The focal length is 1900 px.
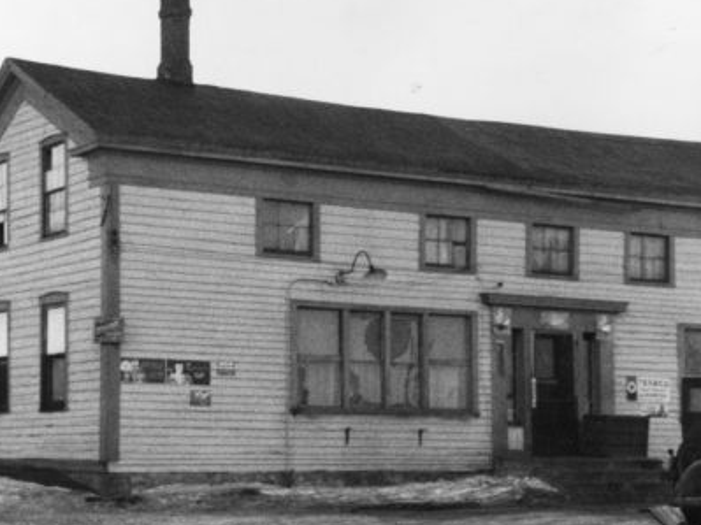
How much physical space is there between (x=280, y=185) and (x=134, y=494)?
5.81 m

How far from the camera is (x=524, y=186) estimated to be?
34.1 m

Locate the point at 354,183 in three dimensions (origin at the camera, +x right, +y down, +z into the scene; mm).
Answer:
(60, -1344, 32277)

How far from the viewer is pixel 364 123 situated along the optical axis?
115ft

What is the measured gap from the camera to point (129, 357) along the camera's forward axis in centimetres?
2934

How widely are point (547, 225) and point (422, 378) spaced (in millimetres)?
4000

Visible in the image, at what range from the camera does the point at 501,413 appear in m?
33.8

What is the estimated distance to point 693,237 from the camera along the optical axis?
3643 centimetres

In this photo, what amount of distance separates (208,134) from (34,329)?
177 inches

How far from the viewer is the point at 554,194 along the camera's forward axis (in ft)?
113

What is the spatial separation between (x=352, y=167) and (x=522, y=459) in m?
6.21

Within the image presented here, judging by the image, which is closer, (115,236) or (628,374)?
(115,236)

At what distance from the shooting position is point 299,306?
103 feet

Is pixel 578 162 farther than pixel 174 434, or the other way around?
pixel 578 162

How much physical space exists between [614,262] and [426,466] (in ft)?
18.8

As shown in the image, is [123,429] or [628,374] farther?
[628,374]

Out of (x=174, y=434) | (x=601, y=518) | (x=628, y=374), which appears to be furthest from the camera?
(x=628, y=374)

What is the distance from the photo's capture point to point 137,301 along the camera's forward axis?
2953 cm

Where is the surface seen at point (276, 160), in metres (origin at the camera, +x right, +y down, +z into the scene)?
(-1.21, -1.67, 31.06)

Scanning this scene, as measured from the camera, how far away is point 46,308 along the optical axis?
3129cm

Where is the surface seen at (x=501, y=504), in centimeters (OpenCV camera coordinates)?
(243, 390, 3052)

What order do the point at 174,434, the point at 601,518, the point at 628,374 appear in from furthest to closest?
the point at 628,374 → the point at 174,434 → the point at 601,518

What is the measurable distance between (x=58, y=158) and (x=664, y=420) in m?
12.5
